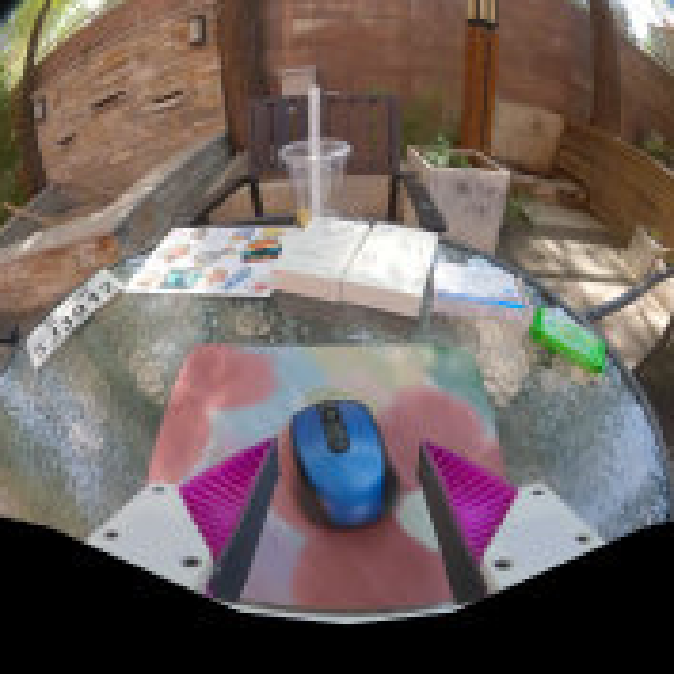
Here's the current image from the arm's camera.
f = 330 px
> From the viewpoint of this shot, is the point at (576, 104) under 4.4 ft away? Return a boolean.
false
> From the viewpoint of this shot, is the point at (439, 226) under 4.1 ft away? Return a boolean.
true
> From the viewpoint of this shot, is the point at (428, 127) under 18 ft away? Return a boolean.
true
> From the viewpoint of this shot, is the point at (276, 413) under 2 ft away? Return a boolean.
true
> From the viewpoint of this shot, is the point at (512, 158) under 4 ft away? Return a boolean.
false
